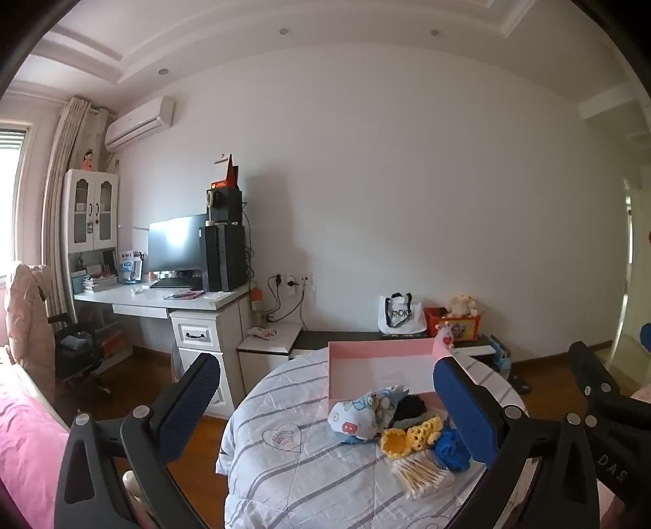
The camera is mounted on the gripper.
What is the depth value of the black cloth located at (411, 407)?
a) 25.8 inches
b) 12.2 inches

b

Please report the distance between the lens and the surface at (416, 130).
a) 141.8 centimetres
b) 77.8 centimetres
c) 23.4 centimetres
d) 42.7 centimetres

a

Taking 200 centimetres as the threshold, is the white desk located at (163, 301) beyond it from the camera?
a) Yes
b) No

b

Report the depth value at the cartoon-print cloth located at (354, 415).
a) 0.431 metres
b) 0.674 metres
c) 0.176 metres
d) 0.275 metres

d

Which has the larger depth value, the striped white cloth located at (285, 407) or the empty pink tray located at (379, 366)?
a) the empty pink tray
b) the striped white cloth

a

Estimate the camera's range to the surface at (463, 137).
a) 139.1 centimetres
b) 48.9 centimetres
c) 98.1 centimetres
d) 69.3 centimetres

a

